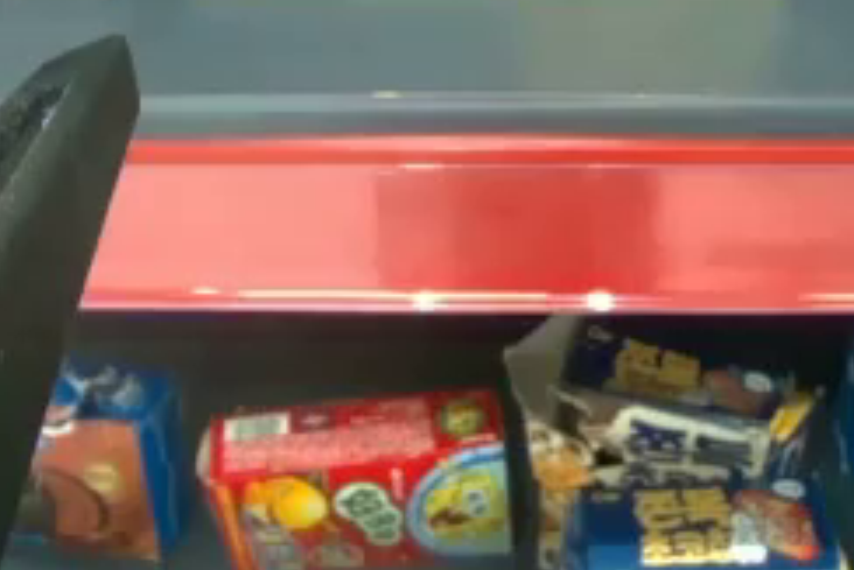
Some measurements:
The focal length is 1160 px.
Work out how far the orange box at (344,484) is from the camera's viewpoint. Measure in inches. 22.0 inches.
What length does the orange box at (344,484) have (inches)? 5.8 inches.
